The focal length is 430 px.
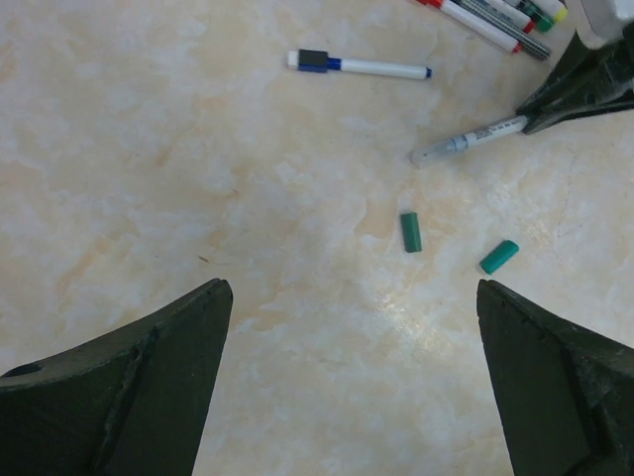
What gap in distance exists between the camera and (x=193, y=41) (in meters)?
0.333

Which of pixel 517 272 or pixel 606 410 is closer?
pixel 606 410

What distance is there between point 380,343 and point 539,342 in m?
0.239

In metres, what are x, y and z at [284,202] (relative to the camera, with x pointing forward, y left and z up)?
(0.330, 0.024, 0.027)

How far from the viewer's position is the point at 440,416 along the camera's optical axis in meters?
0.327

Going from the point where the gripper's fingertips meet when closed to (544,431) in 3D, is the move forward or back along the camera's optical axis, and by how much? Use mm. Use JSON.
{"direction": "back", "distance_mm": 55}

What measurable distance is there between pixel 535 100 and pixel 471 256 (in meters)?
0.125

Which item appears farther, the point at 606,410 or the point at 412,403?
the point at 412,403

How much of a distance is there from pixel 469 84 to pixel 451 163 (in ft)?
0.216

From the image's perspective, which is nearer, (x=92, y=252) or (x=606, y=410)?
(x=606, y=410)

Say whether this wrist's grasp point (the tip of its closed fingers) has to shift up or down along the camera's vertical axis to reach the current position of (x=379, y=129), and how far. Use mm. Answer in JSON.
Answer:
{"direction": "up", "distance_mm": 104}

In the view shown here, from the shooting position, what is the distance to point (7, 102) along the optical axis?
330mm

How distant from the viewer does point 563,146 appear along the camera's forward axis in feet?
1.098

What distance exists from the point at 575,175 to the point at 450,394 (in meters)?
0.205

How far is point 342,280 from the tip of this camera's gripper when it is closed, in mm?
181

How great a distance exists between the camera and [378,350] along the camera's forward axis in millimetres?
328

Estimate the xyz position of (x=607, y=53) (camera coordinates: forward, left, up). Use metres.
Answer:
(0.221, -0.161, 0.102)

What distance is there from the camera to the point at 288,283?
1.078 ft

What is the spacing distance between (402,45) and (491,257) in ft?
0.599

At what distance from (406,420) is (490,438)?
0.230 ft

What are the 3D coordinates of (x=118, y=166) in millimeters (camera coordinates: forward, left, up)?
(329, 147, 53)

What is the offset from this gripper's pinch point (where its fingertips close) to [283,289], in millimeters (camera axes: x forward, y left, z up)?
(180, 37, -19)

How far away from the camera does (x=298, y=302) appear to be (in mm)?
328

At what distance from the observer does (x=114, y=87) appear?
33.1 cm

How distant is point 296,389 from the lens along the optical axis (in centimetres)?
32.6
